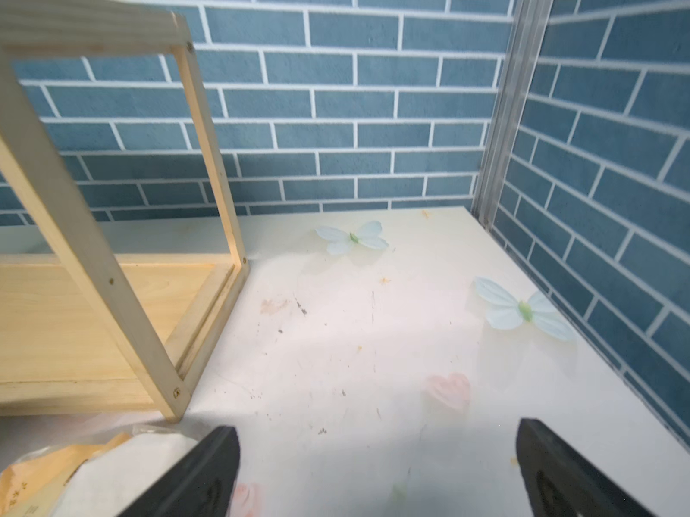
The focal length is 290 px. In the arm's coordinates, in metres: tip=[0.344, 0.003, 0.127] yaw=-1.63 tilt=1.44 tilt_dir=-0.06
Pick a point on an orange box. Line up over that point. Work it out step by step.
Orange box: at (41, 483)
Spot straight below the gripper: below the picture
Gap right in the picture: about -0.165 m
Gap up in the picture: about 0.012 m
Picture right, in the arm's axes = (cos(yaw), sin(yaw)) = (cos(-1.63), sin(-1.63)) = (-0.059, -0.998)
Picture up, in the arm's axes = (-sin(yaw), cos(yaw)) = (0.998, -0.059)
Move = gap right * picture right + gap up * picture up = -0.165 * (-0.059, -0.998) + 0.012 * (0.998, -0.059) = (0.022, 0.164) m
Target = tip + move = (0.344, 0.003) + (0.022, 0.164) = (0.366, 0.167) m
Distance to move = sqrt(0.022^2 + 0.164^2) = 0.165 m
Lined up before the move (within 0.02 m)? 0.165 >= 0.02, so no
